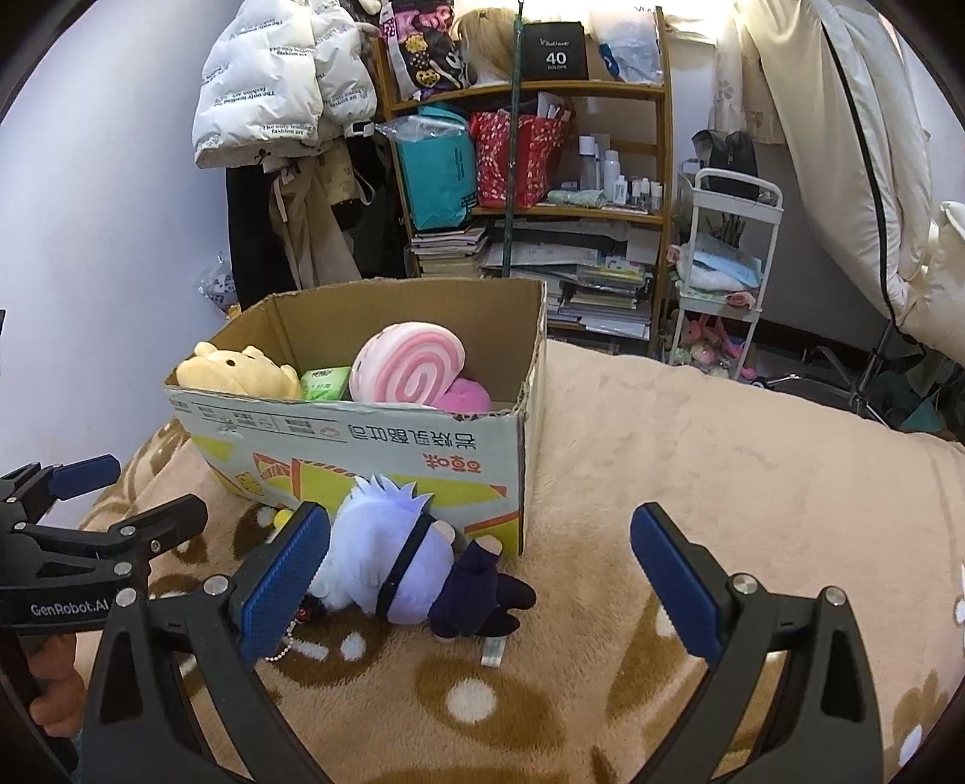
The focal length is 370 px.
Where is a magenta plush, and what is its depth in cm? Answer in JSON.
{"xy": [471, 395], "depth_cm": 25.1}
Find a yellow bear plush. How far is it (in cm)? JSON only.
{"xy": [242, 374], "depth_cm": 20.8}
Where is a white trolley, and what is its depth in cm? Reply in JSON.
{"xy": [724, 254], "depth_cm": 67.6}
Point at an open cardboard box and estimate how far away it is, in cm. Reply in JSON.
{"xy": [386, 447], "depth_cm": 15.7}
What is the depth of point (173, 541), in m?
0.10
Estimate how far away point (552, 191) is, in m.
0.83
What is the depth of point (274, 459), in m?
0.19
